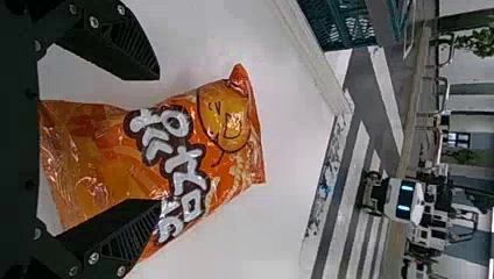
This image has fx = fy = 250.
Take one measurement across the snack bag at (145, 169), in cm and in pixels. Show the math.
Physical span ~ 20.8 cm
Edge pixels: (52, 187), (261, 147)
Apparent span = sqrt((261 - 52)**2 + (187 - 147)**2) = 213 px
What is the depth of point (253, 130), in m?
0.30
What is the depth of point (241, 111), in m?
0.28
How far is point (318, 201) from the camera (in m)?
2.50
